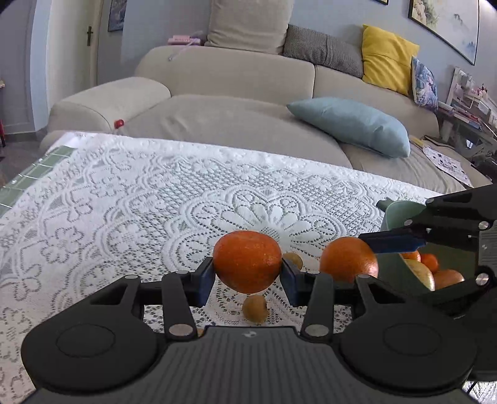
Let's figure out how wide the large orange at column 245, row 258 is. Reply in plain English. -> The width across the large orange at column 245, row 258 works out to 42 mm.
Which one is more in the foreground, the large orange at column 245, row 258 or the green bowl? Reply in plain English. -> Checking the large orange at column 245, row 258 against the green bowl, the one with less depth is the large orange.
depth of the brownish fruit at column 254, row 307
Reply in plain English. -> Seen from the camera, the brownish fruit at column 254, row 307 lies at a depth of 191 mm.
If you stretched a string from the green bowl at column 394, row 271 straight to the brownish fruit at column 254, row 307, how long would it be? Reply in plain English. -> The green bowl at column 394, row 271 and the brownish fruit at column 254, row 307 are 138 mm apart.
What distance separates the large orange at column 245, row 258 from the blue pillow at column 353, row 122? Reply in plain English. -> Measured point to point, the large orange at column 245, row 258 and the blue pillow at column 353, row 122 are 704 mm apart.
